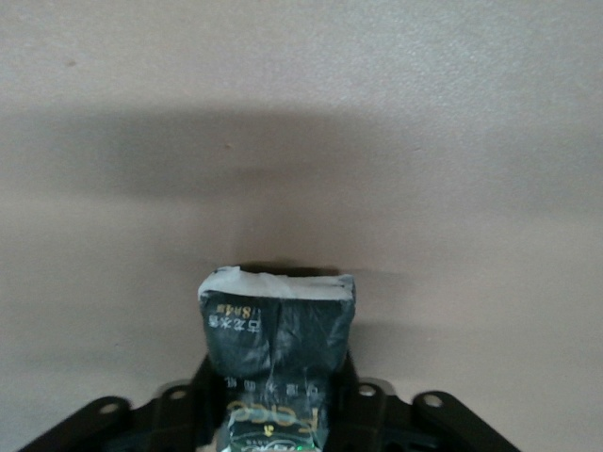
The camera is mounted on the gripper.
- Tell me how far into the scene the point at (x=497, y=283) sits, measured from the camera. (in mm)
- 147 millimeters
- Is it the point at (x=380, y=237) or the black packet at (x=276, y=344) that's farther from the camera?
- the point at (x=380, y=237)
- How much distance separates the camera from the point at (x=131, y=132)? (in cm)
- 13.1 centimeters
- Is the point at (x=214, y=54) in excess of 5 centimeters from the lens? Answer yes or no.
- yes
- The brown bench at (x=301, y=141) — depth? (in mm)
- 131 millimeters
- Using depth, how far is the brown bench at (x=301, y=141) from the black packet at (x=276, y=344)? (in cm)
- 7.1 centimeters
